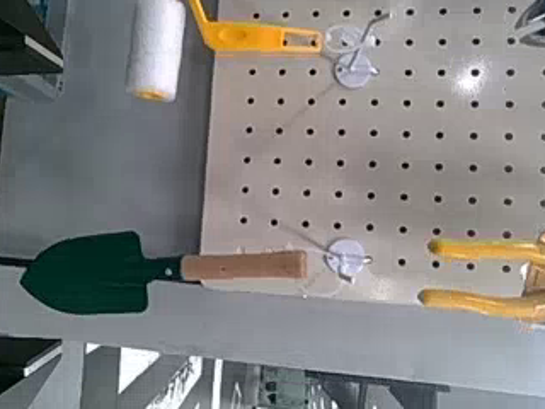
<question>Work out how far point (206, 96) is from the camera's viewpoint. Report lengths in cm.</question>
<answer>38.9 cm</answer>
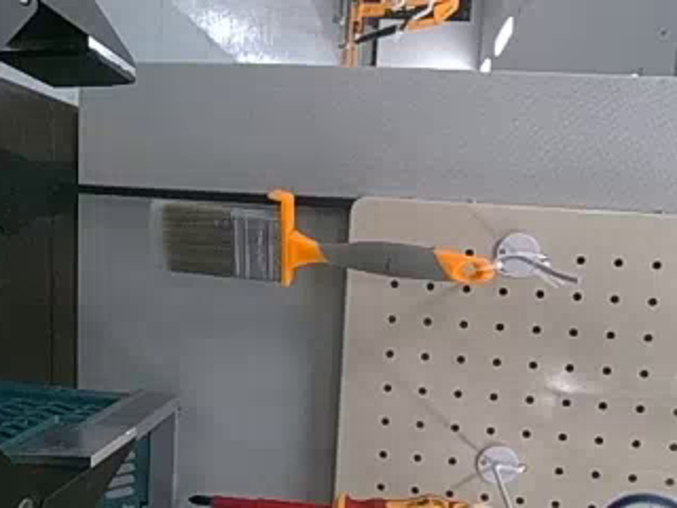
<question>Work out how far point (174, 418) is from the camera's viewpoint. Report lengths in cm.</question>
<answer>32.5 cm</answer>
